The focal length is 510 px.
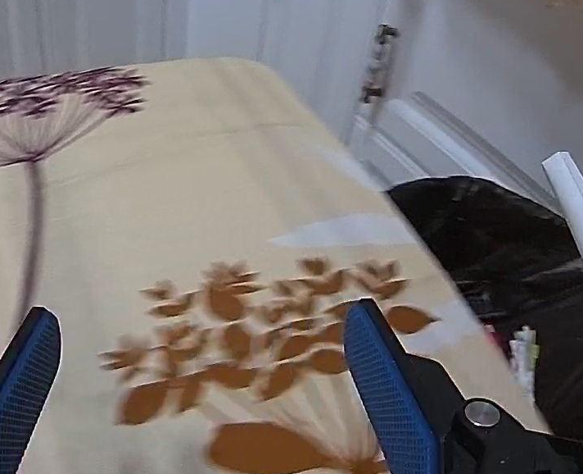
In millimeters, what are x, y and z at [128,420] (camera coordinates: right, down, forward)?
(-56, 67, 165)

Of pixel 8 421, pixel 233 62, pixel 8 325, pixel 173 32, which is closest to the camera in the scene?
pixel 8 421

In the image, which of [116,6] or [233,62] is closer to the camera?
[233,62]

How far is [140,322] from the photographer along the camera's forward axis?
19.4 centimetres

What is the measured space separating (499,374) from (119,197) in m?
0.201

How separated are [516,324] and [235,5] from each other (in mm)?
788

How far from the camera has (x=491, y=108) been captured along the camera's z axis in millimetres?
546

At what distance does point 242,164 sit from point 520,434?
8.65 inches

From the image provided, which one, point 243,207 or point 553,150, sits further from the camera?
point 553,150

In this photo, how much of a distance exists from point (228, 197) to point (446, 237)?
26.8 centimetres

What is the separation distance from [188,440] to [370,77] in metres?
0.585

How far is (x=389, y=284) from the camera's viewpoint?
231 millimetres

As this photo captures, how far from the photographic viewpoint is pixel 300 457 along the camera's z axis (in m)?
0.169

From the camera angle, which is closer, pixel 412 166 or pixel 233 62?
pixel 233 62

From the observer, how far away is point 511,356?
410 mm

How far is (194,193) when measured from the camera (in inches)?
9.84

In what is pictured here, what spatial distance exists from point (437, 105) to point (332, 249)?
0.446 m

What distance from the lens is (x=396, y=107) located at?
2.196 feet

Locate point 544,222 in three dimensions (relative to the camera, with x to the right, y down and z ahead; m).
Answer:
(0.236, -0.008, 0.425)

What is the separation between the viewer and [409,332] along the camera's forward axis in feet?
0.702

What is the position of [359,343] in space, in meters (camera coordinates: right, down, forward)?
(0.016, 0.025, 0.117)

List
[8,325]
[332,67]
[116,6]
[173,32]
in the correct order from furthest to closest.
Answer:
[173,32] → [116,6] → [332,67] → [8,325]

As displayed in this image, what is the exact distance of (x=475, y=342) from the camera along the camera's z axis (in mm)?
216
